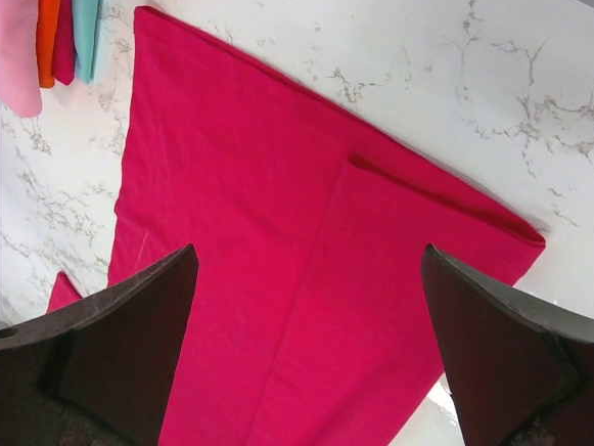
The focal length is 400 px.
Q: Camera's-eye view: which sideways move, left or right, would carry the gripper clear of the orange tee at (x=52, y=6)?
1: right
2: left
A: 1: right
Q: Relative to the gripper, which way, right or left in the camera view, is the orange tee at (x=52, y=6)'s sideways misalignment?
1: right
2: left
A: 2: left
